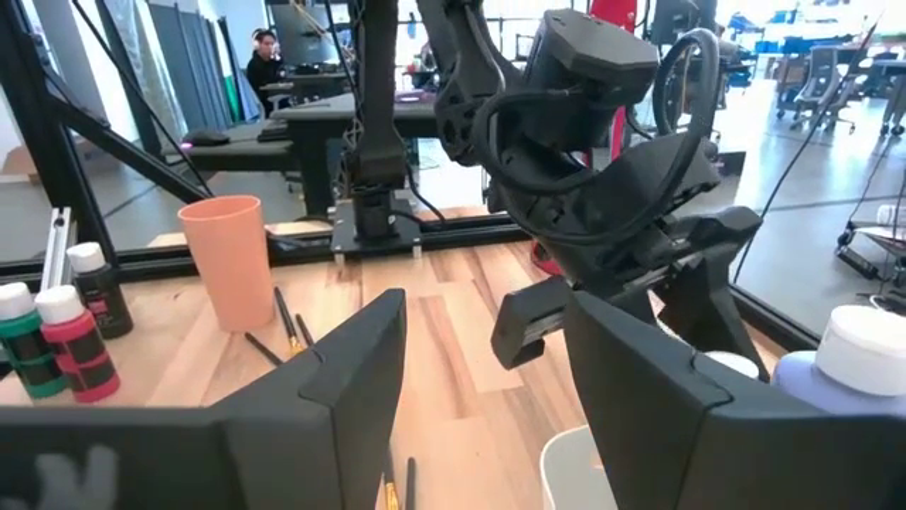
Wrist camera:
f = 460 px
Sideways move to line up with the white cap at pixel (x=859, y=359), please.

128 mm right to line up with the white cap at pixel (x=859, y=359).

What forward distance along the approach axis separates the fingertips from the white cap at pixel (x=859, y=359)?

It's 36 mm.

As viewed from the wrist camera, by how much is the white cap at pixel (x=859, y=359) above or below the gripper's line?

Just 30 mm down.

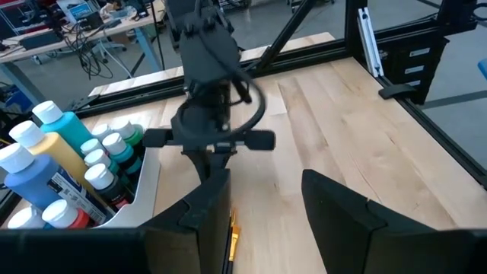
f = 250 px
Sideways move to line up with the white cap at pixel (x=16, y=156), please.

263 mm left to line up with the white cap at pixel (x=16, y=156).

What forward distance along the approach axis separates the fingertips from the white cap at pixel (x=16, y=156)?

It's 148 mm.

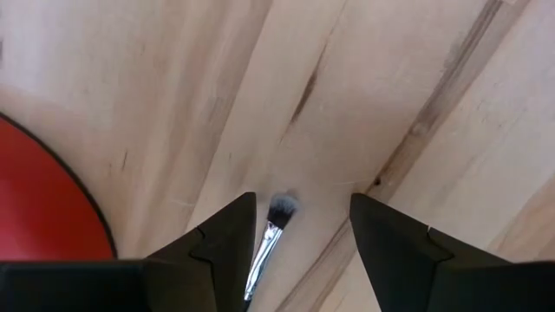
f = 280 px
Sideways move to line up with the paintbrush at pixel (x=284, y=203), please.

9 mm left to line up with the paintbrush at pixel (x=284, y=203).

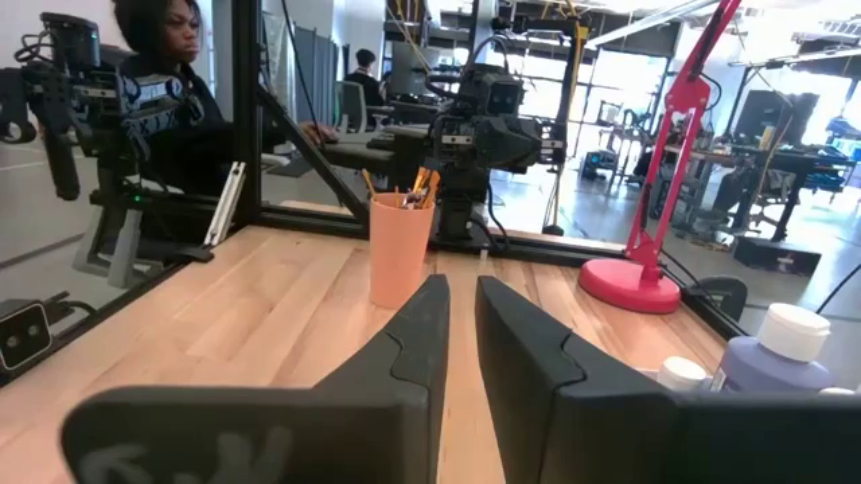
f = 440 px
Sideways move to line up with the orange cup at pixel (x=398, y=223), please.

43 mm left to line up with the orange cup at pixel (x=398, y=223).

